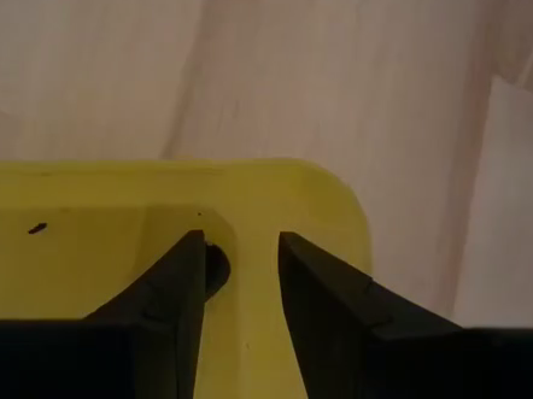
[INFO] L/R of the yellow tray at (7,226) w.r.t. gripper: left
